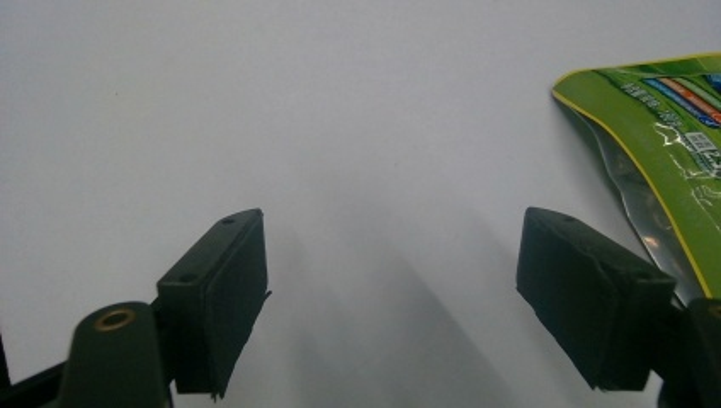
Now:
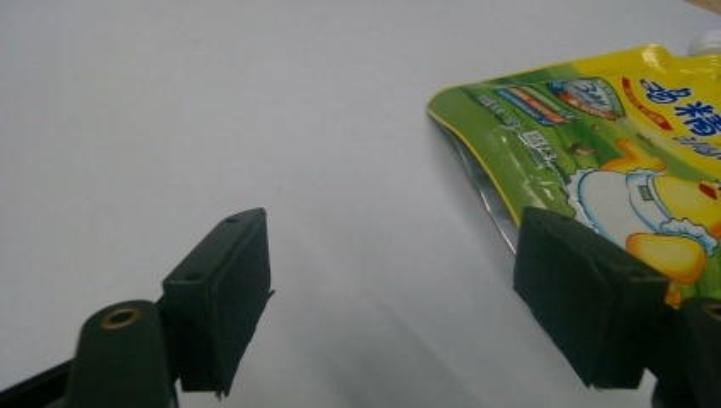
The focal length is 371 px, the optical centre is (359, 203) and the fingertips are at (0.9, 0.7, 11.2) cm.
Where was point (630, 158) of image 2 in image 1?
out of view
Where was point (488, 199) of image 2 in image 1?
[628, 204]
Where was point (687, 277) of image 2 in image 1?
out of view
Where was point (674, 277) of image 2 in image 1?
out of view
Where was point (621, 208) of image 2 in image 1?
out of view
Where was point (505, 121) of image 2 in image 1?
[662, 117]
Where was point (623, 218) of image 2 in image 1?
out of view
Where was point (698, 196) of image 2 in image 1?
out of view
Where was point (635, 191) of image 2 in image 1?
out of view
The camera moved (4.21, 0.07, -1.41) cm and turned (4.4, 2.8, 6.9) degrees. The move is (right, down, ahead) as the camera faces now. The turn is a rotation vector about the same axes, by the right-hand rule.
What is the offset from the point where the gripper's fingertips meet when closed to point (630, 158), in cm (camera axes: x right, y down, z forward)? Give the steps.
Match in image 1: out of view, so can't triangulate
Depth ~ 15.7 cm
Right of the camera = (x - centre x) * depth / focal length = (630 - 359) * 15.7 / 371 = 11.5 cm
Down from the camera = (y - centre y) * depth / focal length = (158 - 203) * 15.7 / 371 = -1.9 cm
From the fingertips = (right, down, depth) - fingertips = (11.5, -1.9, 15.7) - (0.9, 0.7, 11.2) = (10.6, -2.6, 4.5) cm
Between the fingers? no
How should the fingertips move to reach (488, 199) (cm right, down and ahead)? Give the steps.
Match in image 1: (628, 204)
Lens distortion: small
Without the rotation = (628, 204) rotated by (-4.4, -2.8, -6.9) degrees = (601, 202)
Parallax in x = 601 - 488 = 113 px
Pixels from centre = 601 - 359 = 242 px
Depth = (focal length * move right - pixels from centre * move ahead) / parallax = (371 * 4.21 - 242 * (-1.41)) / 113 = (1561.91 - (-341.22)) / 113 = 1903.13 / 113 = 16.8 cm
Right of the camera = (x - centre x) * depth / focal length = (488 - 359) * 16.8 / 371 = 5.8 cm
Down from the camera = (y - centre y) * depth / focal length = (199 - 203) * 16.8 / 371 = -0.2 cm
From the fingertips = (right, down, depth) - fingertips = (5.8, -0.2, 16.8) - (0.9, 0.7, 11.2) = (4.9, -0.9, 5.6) cm
Between the fingers? no
